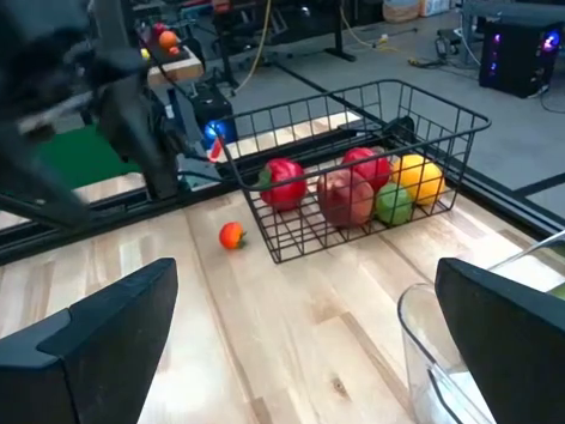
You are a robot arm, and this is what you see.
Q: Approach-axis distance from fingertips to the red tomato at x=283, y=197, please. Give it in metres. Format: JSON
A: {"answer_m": 0.401}
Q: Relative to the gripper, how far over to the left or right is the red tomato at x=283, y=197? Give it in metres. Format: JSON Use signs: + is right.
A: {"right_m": -0.007}
